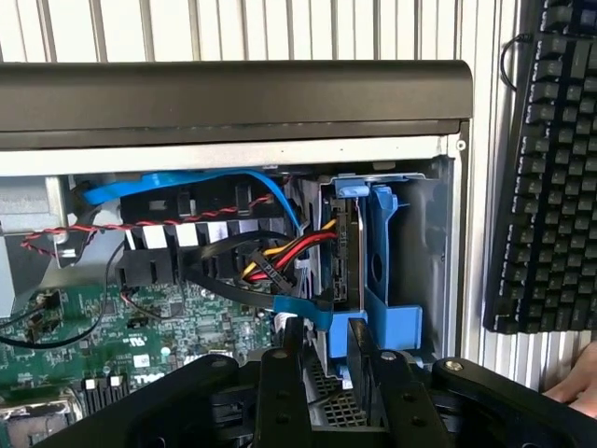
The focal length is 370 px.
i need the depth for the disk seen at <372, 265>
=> 25.6 cm
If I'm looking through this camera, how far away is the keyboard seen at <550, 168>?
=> 34.8 cm
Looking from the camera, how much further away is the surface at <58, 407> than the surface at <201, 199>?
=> 9.3 cm
